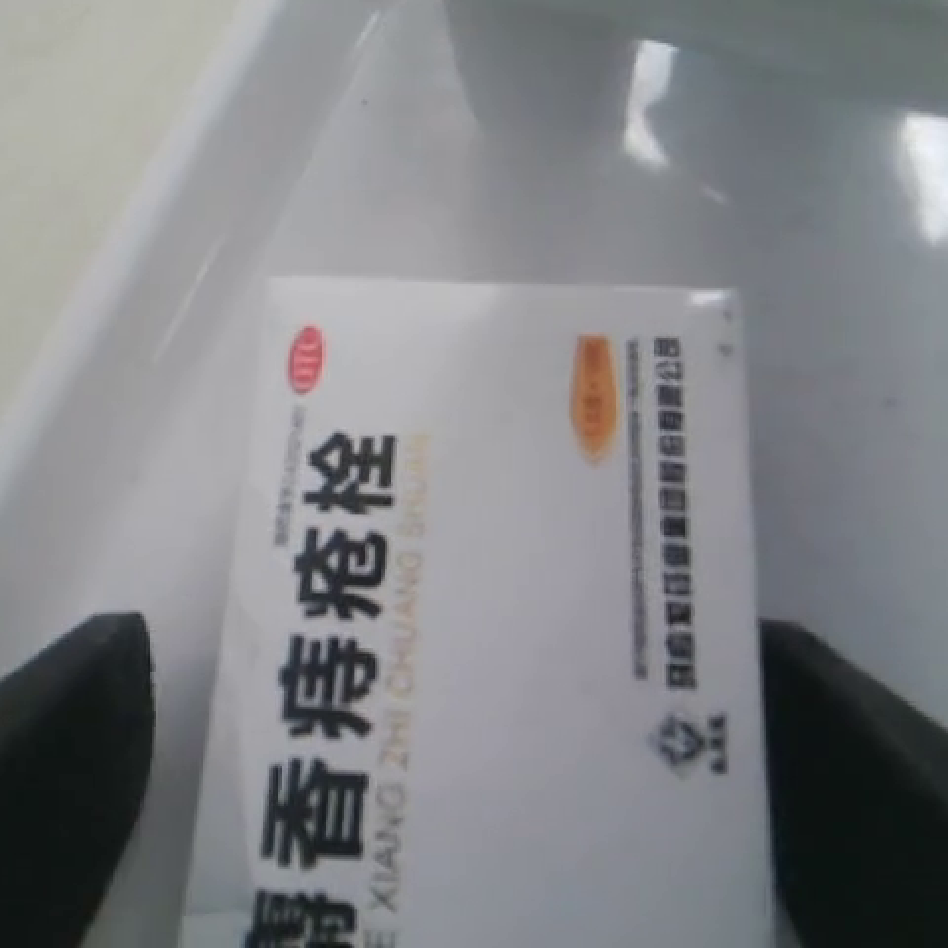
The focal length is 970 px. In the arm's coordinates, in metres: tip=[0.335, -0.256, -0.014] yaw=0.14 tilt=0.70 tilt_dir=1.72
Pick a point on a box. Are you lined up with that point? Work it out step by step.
Box: at (490, 650)
Where the gripper would land, going straight down: (460, 689)
Offset right in the picture ≈ 0.003 m
Offset up in the picture ≈ 0.002 m
Picture right, in the arm's axes = (cos(yaw), sin(yaw)) = (cos(0.14), sin(0.14)) = (0.990, 0.140)
Picture up, in the arm's axes = (-sin(yaw), cos(yaw)) = (-0.140, 0.990)
Move = offset right × picture right + offset up × picture up = 0.003 × (0.990, 0.140) + 0.002 × (-0.140, 0.990) = (0.003, 0.002) m
Goal = tip + move = (0.335, -0.256) + (0.003, 0.002) = (0.338, -0.254) m
Distance to move = √(0.003² + 0.002²) = 0.004 m
Lined up (within 0.02 m)? 0.004 < 0.02, so yes
